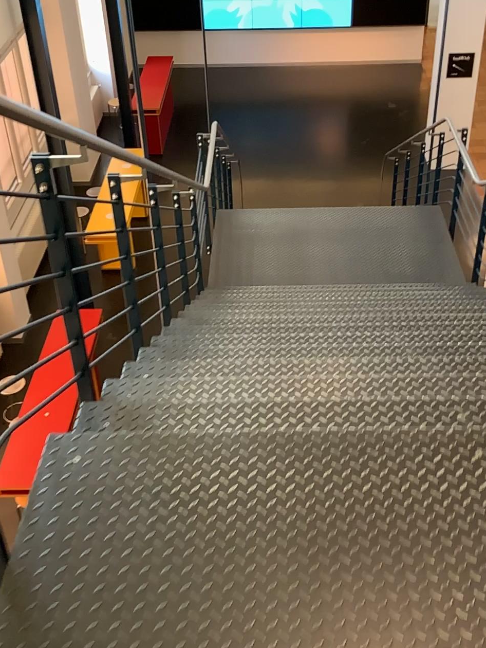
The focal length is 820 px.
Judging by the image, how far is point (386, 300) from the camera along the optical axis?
4915mm

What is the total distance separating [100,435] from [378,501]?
2.34 feet

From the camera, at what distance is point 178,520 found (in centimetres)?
189

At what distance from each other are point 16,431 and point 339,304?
3.06 meters

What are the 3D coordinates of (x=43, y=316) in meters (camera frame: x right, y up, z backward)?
(-0.59, 0.02, -2.46)

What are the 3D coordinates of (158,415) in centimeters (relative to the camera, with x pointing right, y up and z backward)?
(-23, -25, -223)

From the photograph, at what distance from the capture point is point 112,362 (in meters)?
3.18

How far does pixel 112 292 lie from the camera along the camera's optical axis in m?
3.34

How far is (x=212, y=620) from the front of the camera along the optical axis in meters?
1.70

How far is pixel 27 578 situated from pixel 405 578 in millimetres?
791

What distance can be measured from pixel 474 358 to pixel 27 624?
6.60 feet

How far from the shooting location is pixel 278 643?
1.65m

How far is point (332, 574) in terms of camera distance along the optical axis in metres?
1.77

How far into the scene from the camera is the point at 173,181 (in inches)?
148

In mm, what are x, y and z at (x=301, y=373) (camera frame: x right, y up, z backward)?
(205, -174, -2895)

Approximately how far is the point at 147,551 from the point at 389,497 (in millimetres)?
561

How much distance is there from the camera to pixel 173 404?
2.39 meters
